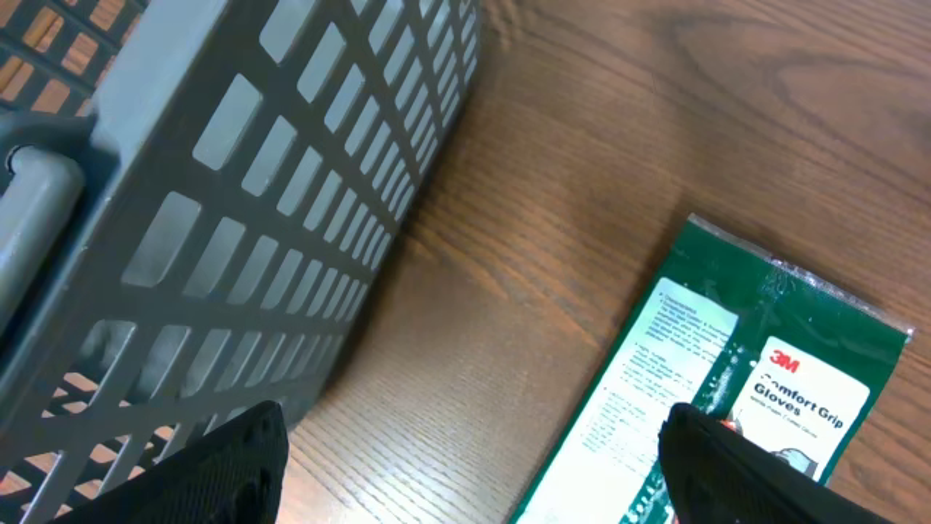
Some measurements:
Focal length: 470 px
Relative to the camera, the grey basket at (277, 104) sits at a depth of 15.6 cm.
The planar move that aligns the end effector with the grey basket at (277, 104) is 6.3 cm left and 5.1 cm up.
